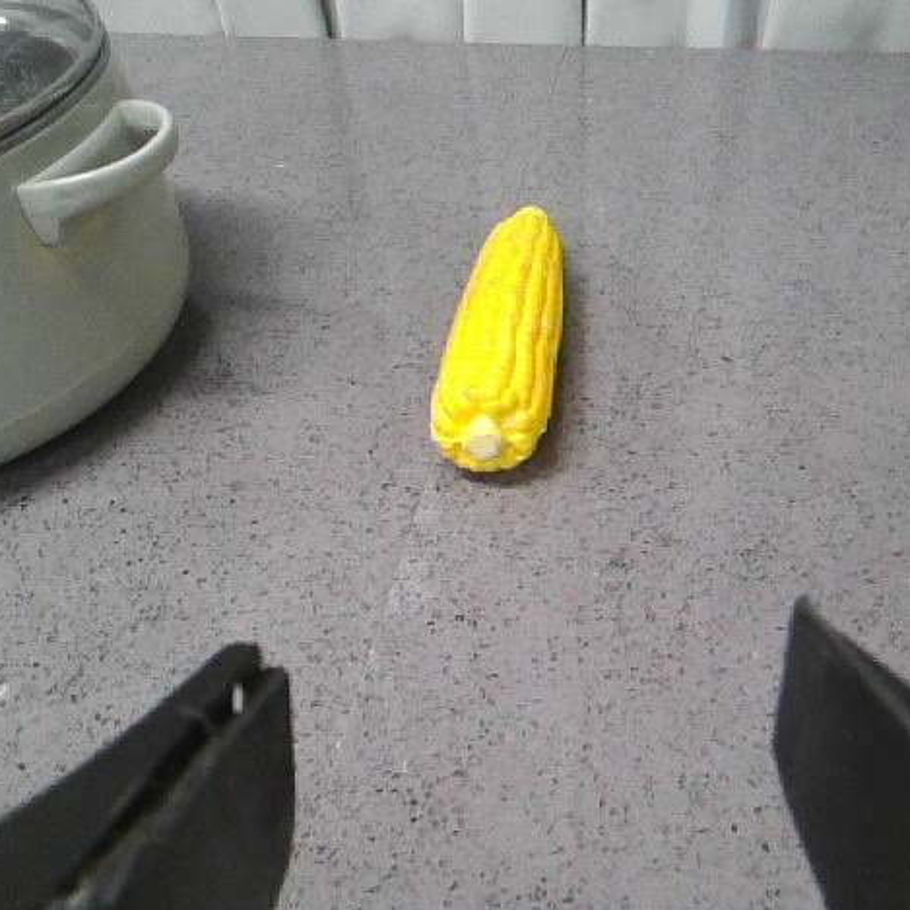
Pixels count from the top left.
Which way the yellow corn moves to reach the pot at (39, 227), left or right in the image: left.
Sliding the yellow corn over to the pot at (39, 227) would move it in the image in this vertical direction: up.
